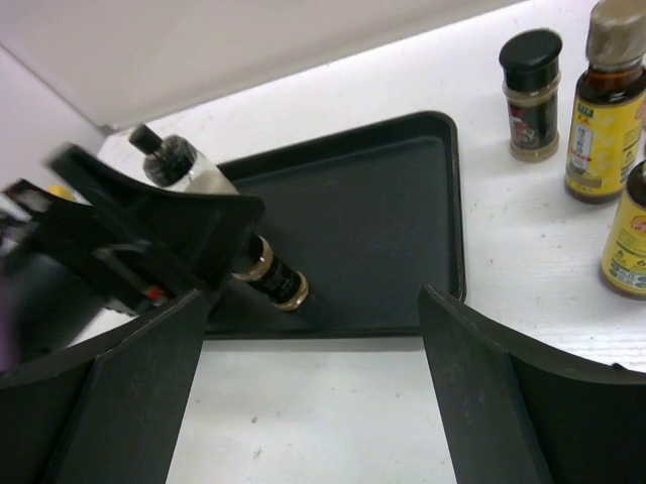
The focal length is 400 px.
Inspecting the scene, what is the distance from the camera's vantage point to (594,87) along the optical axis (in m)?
0.24

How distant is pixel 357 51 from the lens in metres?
0.58

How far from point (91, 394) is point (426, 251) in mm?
308

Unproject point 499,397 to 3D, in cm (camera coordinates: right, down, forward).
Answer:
(3.6, 3.1, 8.1)

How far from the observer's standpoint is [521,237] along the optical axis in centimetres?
32.2

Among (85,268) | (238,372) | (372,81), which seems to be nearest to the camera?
(85,268)

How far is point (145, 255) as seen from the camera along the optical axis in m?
0.19

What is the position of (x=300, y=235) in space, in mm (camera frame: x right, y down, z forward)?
(-26, -11, 430)

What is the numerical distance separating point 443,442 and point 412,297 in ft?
0.37

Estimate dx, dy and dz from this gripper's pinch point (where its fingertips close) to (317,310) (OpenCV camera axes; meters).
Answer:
(-0.002, 0.041, 0.223)

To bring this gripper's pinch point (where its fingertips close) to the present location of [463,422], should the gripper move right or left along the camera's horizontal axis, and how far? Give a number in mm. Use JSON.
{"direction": "right", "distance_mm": 41}

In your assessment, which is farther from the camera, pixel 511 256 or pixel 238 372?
pixel 238 372

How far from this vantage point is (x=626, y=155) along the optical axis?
26.6 cm

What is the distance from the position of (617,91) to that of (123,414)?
0.958 ft

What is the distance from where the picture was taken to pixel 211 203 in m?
0.23

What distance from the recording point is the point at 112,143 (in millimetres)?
786

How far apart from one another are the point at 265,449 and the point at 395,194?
0.26 m

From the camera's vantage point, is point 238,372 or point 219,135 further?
point 219,135

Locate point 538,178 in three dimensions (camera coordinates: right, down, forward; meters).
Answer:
(0.186, -0.058, 0.342)

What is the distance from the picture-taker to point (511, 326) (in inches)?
11.48

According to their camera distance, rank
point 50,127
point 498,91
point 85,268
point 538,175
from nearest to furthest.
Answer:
point 85,268 < point 538,175 < point 498,91 < point 50,127

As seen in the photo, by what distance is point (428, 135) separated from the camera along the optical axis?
0.42 metres

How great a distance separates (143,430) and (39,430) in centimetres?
3.9

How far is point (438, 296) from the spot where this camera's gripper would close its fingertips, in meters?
0.05

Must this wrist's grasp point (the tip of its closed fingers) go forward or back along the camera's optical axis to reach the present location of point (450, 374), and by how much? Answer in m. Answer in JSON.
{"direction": "back", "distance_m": 0.036}

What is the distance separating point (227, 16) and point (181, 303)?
58.3cm
